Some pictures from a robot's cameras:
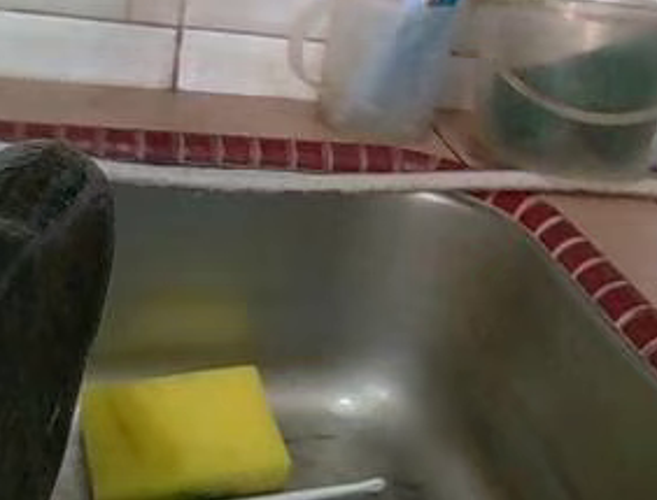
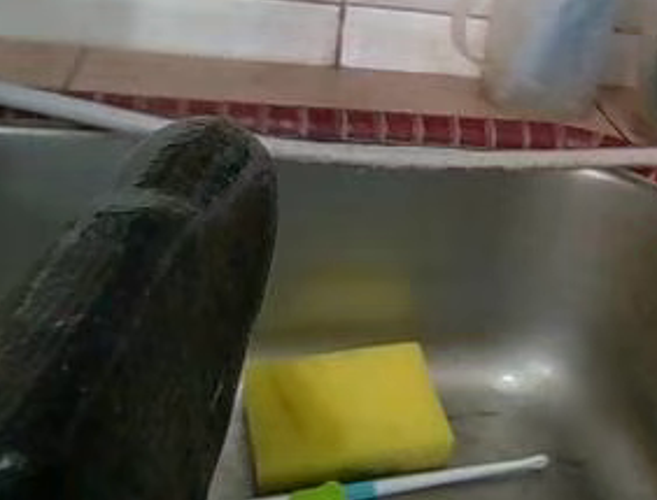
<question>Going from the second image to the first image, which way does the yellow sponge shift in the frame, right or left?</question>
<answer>Left.</answer>
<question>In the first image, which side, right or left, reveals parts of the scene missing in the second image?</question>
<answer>Right.</answer>
